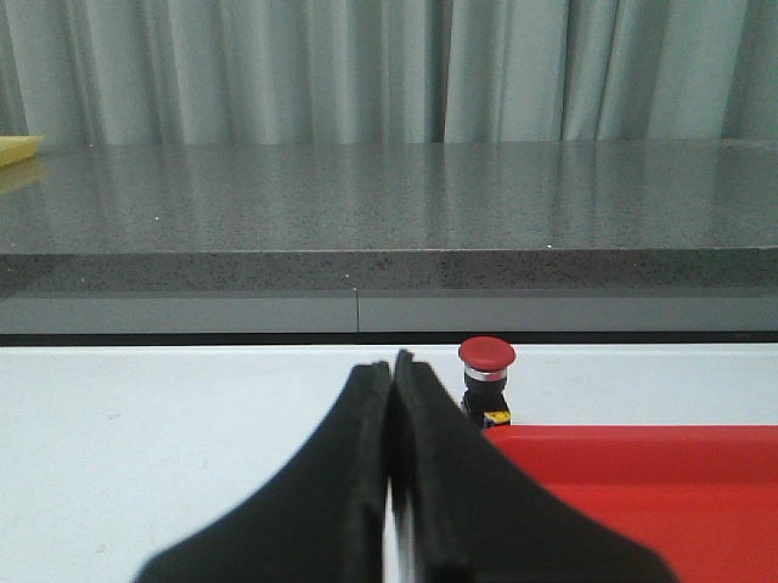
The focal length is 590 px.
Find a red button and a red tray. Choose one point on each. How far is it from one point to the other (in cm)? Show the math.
Red button: pixel (484, 352), depth ~ 40.2 cm
Red tray: pixel (689, 491), depth ~ 37.9 cm
Gap across the image ~ 15.0 cm
Depth gap = 40.2 - 37.9 = 2.3 cm
Total distance = sqrt(gap across the image**2 + depth gap**2) = sqrt(15.0**2 + 2.3**2) = 15.2 cm
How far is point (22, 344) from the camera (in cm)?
59.2
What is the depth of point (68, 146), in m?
1.130
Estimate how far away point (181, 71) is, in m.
1.072
